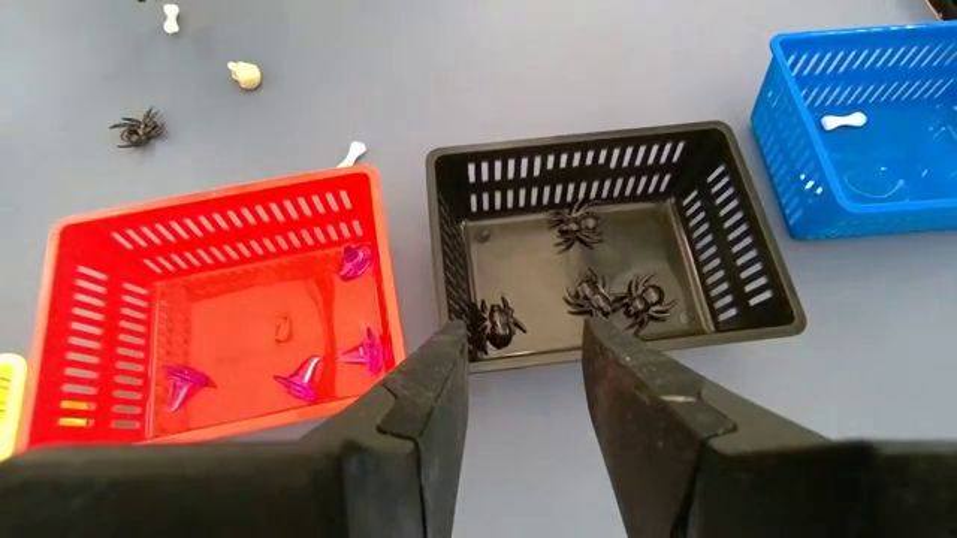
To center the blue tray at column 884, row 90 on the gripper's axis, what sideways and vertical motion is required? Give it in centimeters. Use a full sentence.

The sideways and vertical offset from the gripper's axis to the blue tray at column 884, row 90 is 24.2 cm to the right and 5.6 cm up.

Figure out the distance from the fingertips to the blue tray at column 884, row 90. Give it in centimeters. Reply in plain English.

Straight-line range from the fingertips to the blue tray at column 884, row 90: 33.3 cm.

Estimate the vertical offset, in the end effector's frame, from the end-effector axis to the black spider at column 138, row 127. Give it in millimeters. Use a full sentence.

The TCP, moving up or down in the gripper frame to center on the black spider at column 138, row 127, needs to go 33 mm up.

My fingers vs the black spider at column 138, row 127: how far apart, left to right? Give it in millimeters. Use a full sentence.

The off-center distance of the black spider at column 138, row 127 from the gripper centerline is 230 mm to the left.

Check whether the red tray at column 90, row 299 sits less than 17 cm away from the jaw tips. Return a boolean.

false

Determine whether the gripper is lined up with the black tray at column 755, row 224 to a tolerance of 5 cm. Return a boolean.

false

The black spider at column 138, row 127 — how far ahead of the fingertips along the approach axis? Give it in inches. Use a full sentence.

The approach-axis offset between the TCP and the black spider at column 138, row 127 is 9.0 in.

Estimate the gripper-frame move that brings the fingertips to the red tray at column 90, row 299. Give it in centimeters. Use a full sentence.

The TCP reaches the red tray at column 90, row 299 after a tool-frame translation of 19.4 cm to the left, 3.8 cm down and 11.3 cm forward.

